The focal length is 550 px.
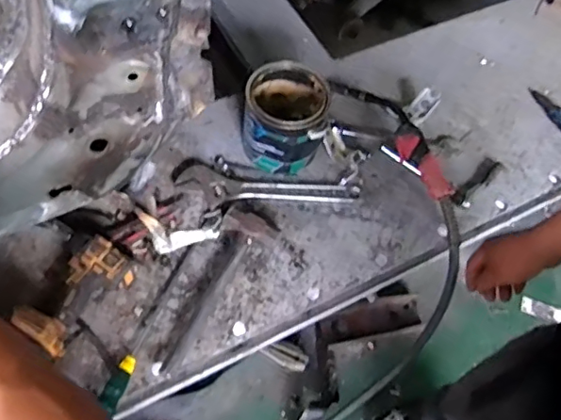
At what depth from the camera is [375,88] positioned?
1.31 meters

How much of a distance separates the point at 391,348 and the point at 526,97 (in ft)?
2.38

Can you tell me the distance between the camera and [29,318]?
0.85 metres

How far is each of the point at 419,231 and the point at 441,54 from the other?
52.4 centimetres

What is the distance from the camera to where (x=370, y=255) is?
1048 millimetres

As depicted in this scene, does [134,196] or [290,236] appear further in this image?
[290,236]

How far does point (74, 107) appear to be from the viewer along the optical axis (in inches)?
20.05

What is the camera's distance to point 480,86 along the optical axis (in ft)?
4.35

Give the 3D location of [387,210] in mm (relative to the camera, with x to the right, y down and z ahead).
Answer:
(210, 0, 1106)

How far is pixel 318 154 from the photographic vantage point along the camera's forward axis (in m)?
1.15

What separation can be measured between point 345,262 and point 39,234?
1.874ft

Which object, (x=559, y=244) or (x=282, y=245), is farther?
(x=282, y=245)

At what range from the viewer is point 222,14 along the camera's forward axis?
1.37 metres

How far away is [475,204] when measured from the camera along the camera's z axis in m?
1.12

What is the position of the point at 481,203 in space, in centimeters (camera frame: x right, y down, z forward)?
(40.3, -1.4, 112.8)

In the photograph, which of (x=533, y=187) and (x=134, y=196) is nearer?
(x=134, y=196)

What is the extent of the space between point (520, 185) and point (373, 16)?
123.8cm

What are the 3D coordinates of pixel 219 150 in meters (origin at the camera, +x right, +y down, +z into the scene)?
(-0.128, -0.125, 1.130)

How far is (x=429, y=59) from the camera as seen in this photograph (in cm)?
135.5

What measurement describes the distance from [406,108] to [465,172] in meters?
0.19

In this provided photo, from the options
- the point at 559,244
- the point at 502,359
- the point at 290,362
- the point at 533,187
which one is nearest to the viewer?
the point at 559,244

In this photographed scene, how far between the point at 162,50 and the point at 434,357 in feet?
4.58

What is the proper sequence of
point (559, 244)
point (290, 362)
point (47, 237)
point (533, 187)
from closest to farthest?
point (559, 244) < point (47, 237) < point (533, 187) < point (290, 362)
